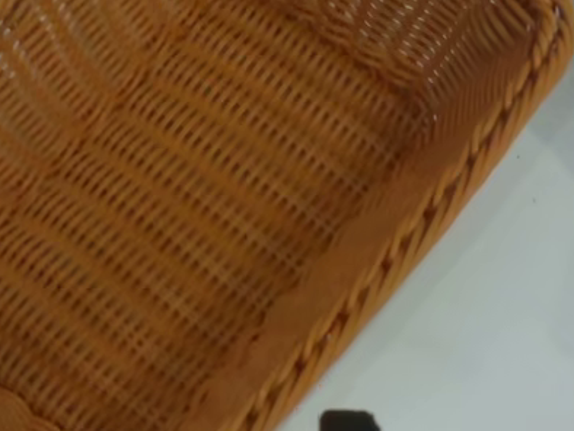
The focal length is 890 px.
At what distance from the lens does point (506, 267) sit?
1.405ft

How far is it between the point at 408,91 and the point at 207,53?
101mm

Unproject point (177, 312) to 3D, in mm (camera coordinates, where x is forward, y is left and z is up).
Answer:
(404, 50, -44)

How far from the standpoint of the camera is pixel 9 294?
0.402 metres

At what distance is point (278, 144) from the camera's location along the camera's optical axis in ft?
1.438

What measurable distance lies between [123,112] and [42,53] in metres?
0.055

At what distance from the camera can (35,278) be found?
1.335ft

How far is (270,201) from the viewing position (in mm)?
426

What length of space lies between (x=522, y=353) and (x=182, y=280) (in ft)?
0.527

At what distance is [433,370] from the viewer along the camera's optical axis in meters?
0.409

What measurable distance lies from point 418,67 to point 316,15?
0.192ft

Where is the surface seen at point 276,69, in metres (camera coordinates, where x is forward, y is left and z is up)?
(0.449, 0.006, 0.072)

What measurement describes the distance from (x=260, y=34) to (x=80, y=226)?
132 mm

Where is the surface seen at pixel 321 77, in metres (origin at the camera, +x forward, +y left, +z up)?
(0.448, -0.017, 0.068)

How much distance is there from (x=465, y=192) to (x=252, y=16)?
0.556 feet

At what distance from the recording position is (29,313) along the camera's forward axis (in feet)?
1.318

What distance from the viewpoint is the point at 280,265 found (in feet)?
1.362

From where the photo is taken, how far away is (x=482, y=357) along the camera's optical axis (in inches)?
16.25
